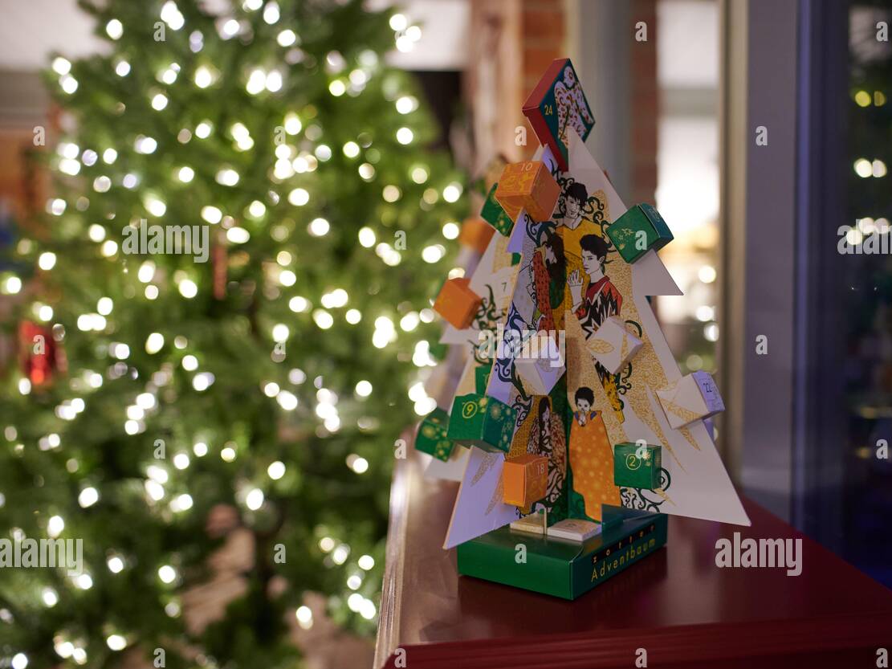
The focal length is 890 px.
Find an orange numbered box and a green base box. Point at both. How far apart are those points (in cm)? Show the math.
Orange numbered box: at (528, 189), depth: about 73.2 cm
Green base box: at (564, 556), depth: about 73.9 cm
Gap in the image plane: about 30.6 cm
Depth gap = 73.9 - 73.2 = 0.7 cm
Total distance = sqrt(gap in the image plane^2 + depth gap^2) = sqrt(30.6^2 + 0.7^2) = 30.6 cm
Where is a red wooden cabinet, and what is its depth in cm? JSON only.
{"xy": [637, 619], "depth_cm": 70.0}
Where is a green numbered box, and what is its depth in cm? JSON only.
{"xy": [482, 423], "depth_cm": 72.6}
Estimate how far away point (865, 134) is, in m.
0.910
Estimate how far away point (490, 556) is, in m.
0.767
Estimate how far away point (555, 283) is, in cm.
80.2
